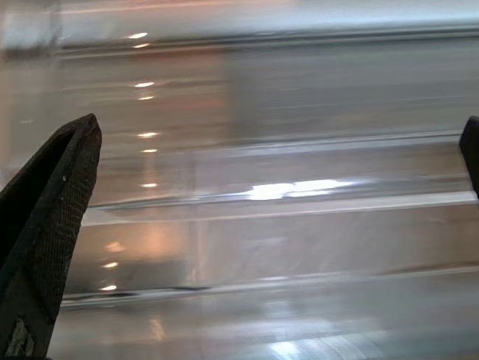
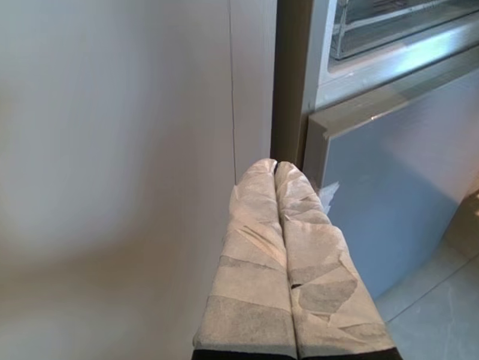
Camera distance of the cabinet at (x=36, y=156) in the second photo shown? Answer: I'd estimate 0.412 m.
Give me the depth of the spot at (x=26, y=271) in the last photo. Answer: Depth: 0.491 m.
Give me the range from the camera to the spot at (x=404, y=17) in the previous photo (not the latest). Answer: 0.280 m, roughly.
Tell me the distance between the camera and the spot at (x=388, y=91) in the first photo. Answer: 0.287 m, roughly.
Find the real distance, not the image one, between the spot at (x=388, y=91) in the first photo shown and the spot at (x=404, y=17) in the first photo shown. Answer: Estimated: 0.044 m.
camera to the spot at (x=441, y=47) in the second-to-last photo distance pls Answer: Estimated at 0.288 m.
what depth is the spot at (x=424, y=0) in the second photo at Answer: The spot at (x=424, y=0) in the second photo sits about 0.710 m away.
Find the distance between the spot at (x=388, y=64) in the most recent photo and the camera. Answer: 0.644 m, roughly.
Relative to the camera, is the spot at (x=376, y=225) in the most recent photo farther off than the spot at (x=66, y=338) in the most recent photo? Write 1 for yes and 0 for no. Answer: 1
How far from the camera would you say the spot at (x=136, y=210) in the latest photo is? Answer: 0.541 m or so.
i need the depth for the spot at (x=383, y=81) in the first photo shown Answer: 0.287 m or so.
